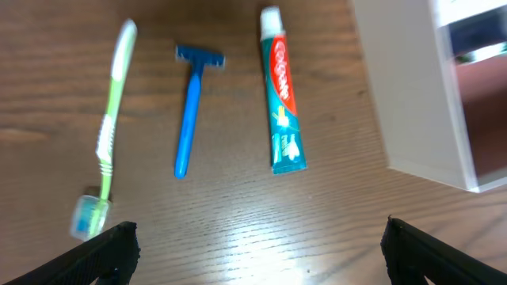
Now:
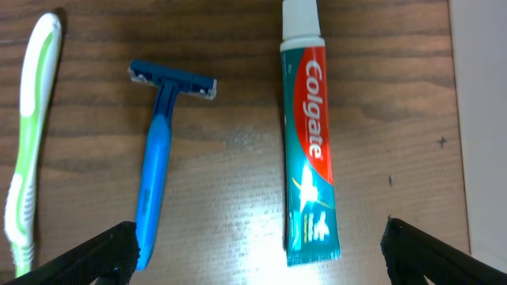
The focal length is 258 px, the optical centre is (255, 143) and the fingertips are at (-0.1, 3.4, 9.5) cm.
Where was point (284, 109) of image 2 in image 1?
[265, 72]
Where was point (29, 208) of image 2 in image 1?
[112, 139]
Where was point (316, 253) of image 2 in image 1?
[291, 165]
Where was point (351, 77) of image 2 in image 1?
[302, 56]
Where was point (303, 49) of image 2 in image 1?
[274, 35]
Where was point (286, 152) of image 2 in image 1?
[268, 97]
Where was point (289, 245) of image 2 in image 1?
[273, 159]
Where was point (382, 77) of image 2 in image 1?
[320, 55]
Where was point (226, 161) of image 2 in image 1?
[231, 107]
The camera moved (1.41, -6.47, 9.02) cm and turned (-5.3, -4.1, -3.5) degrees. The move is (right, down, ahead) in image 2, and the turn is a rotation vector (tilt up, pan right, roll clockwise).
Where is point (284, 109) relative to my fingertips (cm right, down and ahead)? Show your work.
In image 1: (265, 72)
Lens distortion: small
Without the rotation = (265, 72) rotated by (5.3, 4.1, 3.5) degrees = (289, 46)
Shift in y = 46 - 109 = -63 px
Pixels from centre = 46 - 143 = -97 px
Depth = (focal length × move down - pixels from centre × move ahead) / shift = (258 × (-6.47) - (-97) × 9.02) / (-63) = (-1669.26 - (-874.94)) / (-63) = -794.32 / (-63) = 12.6 cm
Right of the camera = (x - centre x) × depth / focal length = (284 - 255) × 12.6 / 258 = 1.4 cm
Down from the camera = (y - centre y) × depth / focal length = (109 - 143) × 12.6 / 258 = -1.7 cm
From the fingertips = (right, down, depth) - fingertips = (1.4, -1.7, 12.6) - (-0.1, 3.4, 9.5) = (1.5, -5.1, 3.1) cm
Between the fingers? no
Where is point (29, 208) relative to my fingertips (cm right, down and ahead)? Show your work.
In image 1: (112, 139)
Lens distortion: small
Without the rotation = (112, 139) rotated by (5.3, 4.1, 3.5) degrees = (136, 108)
Shift in x = 136 - 29 = 107 px
Pixels from centre = 136 - 255 = -119 px
Depth = (focal length × move right - pixels from centre × move ahead) / shift = (258 × 1.41 - (-119) × 9.02) / 107 = (363.78 - (-1073.38)) / 107 = 1437.16 / 107 = 13.4 cm
Right of the camera ≈ -11.9 cm
Down from the camera ≈ 3.5 cm
From the fingertips = (right, down, depth) - fingertips = (-11.9, 3.5, 13.4) - (-0.1, 3.4, 9.5) = (-11.8, 0.1, 3.9) cm
Between the fingers? no
